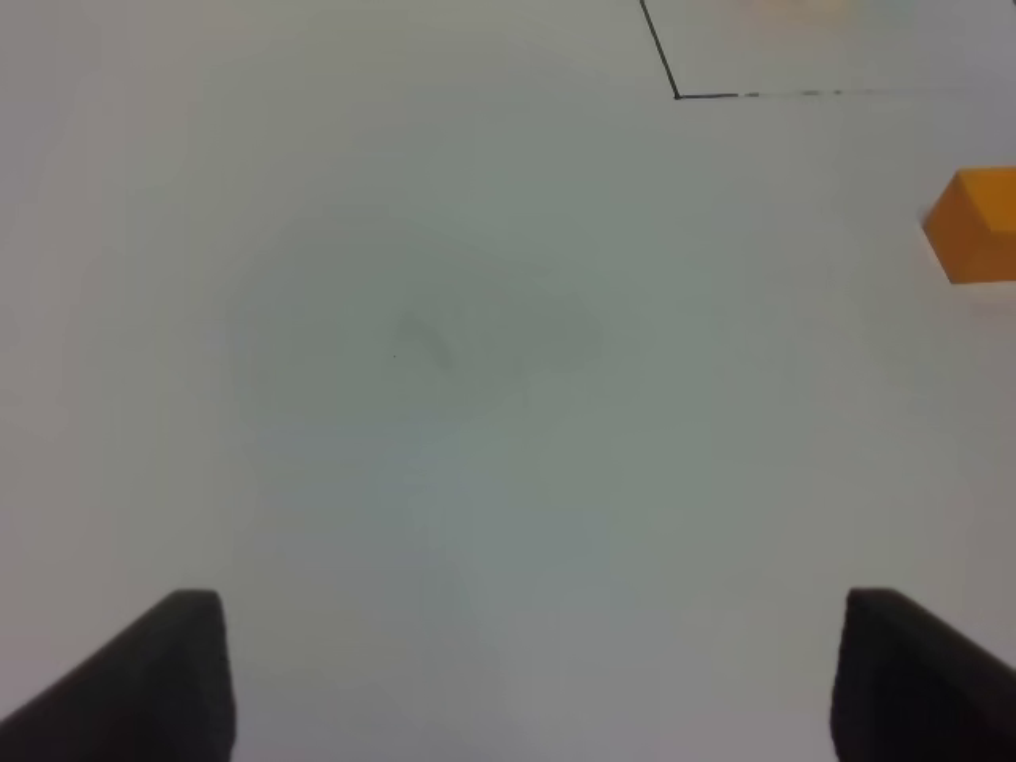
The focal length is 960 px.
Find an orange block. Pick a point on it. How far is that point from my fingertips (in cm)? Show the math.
Where the fingertips would meet: pixel (543, 621), depth ≈ 12.4 cm
Orange block: pixel (972, 223), depth ≈ 43.2 cm
Ahead = object depth − fingertip depth = 43.2 − 12.4 = 30.8 cm
Right of the fingertips ≈ 19.9 cm
Down from the fingertips ≈ -10.3 cm
Distance = √(ahead² + right² + down²) = √(30.8² + 19.9² + (-10.3)²) = 38.1 cm
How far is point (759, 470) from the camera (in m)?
0.377
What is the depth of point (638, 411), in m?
0.389
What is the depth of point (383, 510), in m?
0.351
